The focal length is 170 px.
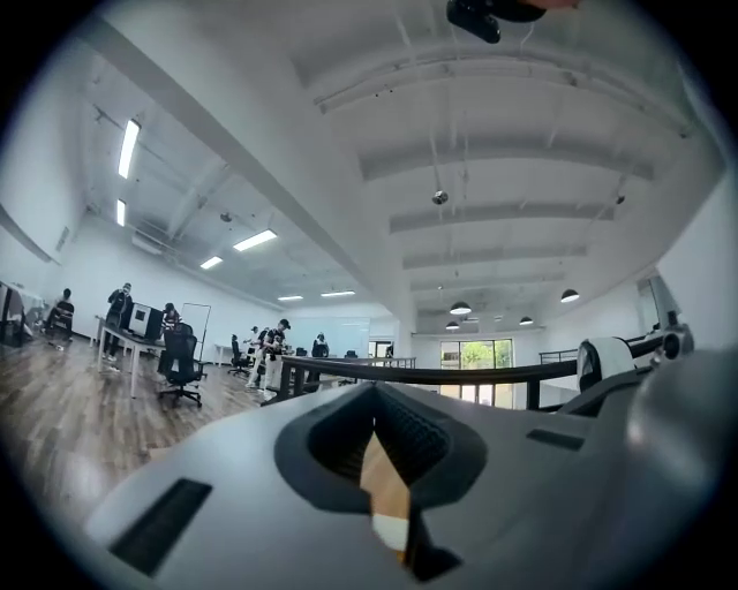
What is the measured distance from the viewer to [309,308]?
18.505 ft

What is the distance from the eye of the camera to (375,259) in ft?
9.064

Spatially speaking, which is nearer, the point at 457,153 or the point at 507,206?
the point at 457,153

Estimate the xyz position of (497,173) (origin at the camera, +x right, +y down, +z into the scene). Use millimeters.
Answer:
(2025, -1935, 2019)

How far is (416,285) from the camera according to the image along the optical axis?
5.385m

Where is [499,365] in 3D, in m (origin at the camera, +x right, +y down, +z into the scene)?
(4.138, 2.214, 4.510)

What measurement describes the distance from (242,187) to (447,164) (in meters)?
3.345

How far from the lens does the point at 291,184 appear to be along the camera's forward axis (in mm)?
1109

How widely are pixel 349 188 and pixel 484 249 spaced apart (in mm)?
3674

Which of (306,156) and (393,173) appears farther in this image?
(393,173)

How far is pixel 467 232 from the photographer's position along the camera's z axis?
11.035 ft

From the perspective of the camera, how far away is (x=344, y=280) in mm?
5403

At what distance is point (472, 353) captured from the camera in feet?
15.922

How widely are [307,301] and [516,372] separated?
5776 mm

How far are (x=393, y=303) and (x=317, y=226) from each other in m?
2.714

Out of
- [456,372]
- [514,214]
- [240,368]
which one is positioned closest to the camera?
[456,372]

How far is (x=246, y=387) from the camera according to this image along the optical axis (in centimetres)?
303.8

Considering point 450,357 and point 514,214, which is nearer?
point 514,214

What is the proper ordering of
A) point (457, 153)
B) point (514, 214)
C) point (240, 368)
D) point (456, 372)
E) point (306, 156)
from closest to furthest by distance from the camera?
1. point (456, 372)
2. point (306, 156)
3. point (457, 153)
4. point (514, 214)
5. point (240, 368)

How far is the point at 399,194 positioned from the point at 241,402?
4.449 meters

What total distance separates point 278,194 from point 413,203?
8.272ft

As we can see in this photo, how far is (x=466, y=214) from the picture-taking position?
9.681ft

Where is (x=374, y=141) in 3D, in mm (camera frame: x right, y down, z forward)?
(71, -2062, 1854)
